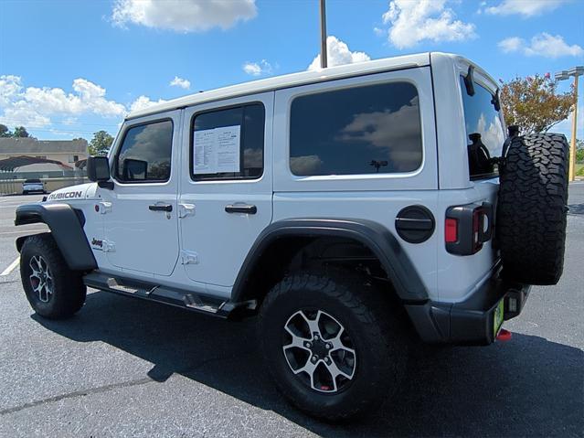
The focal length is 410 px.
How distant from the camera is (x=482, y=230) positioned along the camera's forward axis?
85.5 inches

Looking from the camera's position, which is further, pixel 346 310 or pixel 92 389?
pixel 92 389

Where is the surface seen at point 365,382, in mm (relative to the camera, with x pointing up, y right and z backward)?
(-892, 399, -2249)

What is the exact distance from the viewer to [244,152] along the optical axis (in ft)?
9.31

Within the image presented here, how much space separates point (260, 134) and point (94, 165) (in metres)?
1.70

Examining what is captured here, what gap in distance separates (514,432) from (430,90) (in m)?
1.96

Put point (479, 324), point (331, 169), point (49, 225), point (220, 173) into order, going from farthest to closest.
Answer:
point (49, 225) > point (220, 173) > point (331, 169) > point (479, 324)

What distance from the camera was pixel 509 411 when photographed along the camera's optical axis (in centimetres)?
253

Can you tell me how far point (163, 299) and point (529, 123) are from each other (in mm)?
13713

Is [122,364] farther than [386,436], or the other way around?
[122,364]

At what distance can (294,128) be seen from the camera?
2.62 meters

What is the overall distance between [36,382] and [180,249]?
1.39m

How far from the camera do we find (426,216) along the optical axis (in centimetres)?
213

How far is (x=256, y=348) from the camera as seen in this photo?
3.52m

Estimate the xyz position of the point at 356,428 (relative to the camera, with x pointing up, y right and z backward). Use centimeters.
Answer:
(-122, 38, -240)

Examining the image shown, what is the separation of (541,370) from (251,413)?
212 centimetres

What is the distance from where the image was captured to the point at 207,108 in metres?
3.04

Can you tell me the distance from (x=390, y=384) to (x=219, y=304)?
1.30m

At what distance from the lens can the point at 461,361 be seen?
3.19m

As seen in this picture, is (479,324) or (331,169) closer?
(479,324)

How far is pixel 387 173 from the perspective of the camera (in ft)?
7.45

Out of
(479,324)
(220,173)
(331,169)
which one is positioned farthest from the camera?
(220,173)

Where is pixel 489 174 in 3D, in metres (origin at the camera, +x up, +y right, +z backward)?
(0.29, 1.28, -2.67)
